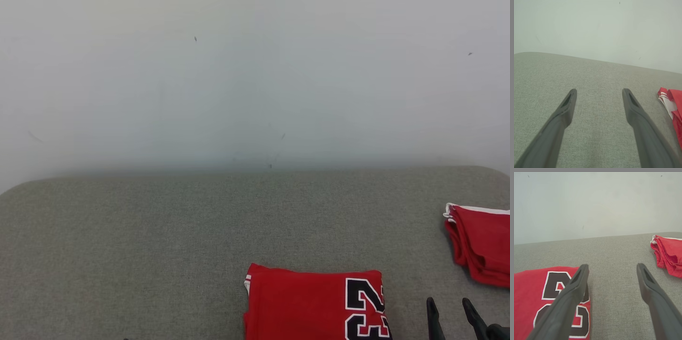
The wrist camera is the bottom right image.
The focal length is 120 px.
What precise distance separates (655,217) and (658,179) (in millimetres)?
163

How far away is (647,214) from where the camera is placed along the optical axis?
1.939ft

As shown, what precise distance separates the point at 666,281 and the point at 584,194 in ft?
1.715

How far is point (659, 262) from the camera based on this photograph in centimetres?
26.8

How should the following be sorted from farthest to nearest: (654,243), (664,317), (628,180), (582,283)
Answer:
(628,180) → (654,243) → (582,283) → (664,317)

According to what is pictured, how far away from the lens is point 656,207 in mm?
569

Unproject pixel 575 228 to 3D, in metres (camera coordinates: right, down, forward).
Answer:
(-0.116, -0.145, 0.665)

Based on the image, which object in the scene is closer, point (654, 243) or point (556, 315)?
point (556, 315)

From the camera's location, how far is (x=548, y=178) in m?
0.570

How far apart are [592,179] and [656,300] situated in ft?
1.982

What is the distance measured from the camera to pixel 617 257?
334 millimetres

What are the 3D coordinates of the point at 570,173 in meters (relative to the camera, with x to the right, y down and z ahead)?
(-0.115, -0.348, 0.550)

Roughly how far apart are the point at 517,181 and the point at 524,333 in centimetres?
65.2

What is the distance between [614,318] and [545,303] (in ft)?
0.359

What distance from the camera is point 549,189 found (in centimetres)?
59.1

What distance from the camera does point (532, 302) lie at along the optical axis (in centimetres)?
18.9

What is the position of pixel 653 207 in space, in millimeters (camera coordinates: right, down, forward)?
(271, -239, 572)

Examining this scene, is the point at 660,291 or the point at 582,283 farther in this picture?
the point at 582,283

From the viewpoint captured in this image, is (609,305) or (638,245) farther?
(638,245)

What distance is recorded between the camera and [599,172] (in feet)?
1.754

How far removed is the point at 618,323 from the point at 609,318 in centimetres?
1.8

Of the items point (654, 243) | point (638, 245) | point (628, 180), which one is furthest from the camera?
point (628, 180)

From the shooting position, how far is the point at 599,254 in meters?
0.358
